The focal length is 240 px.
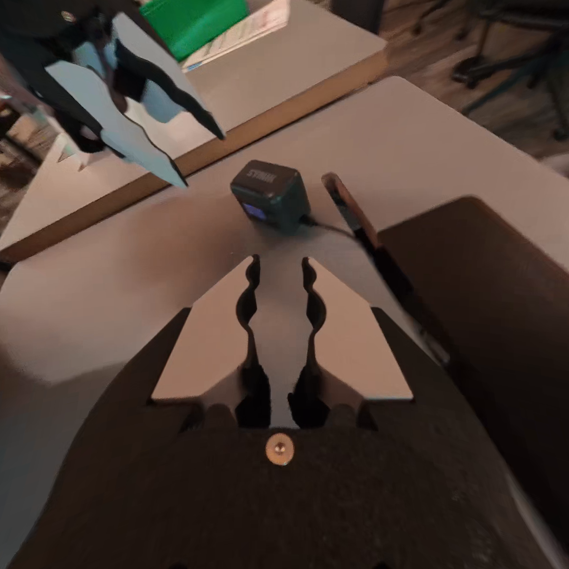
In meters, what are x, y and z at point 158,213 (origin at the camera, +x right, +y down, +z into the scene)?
(-0.206, -0.116, 0.388)

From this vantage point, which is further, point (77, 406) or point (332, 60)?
point (332, 60)

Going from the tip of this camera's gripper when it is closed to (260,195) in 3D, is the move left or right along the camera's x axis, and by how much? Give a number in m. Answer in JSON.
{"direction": "left", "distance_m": 0.023}

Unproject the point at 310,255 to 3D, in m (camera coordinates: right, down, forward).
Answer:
(0.028, -0.031, 0.257)

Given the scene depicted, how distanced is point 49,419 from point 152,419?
0.32 m

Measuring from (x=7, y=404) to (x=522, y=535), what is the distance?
0.46 meters

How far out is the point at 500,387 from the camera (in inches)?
6.23

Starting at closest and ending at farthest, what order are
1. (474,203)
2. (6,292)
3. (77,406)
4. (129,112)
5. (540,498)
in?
1. (540,498)
2. (474,203)
3. (77,406)
4. (6,292)
5. (129,112)

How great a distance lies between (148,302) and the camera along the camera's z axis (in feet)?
0.98

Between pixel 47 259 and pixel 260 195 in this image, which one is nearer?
pixel 260 195

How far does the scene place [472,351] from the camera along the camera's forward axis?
17.2cm

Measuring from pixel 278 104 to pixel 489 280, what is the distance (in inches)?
14.44

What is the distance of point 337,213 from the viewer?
0.27 meters

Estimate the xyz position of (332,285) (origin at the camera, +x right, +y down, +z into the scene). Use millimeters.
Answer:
(22, 0, 107)

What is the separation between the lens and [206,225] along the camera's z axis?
1.098 ft

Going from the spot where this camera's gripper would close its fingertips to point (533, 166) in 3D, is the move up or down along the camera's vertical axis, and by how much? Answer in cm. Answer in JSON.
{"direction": "up", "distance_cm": 9.7}

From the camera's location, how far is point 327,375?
0.07m

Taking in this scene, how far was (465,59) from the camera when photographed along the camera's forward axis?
1473mm

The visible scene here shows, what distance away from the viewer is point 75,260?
39.8cm

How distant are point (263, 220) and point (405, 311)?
17.7cm

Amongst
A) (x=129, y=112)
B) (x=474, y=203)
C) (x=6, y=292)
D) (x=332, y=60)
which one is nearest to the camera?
(x=474, y=203)

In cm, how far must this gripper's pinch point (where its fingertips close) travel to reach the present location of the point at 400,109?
32.0

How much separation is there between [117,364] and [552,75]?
1871mm

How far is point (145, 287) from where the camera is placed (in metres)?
0.31

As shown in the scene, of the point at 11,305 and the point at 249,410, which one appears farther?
the point at 11,305

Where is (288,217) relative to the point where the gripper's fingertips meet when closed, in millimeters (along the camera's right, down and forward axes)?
(5, -55, 99)

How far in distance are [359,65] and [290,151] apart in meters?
0.16
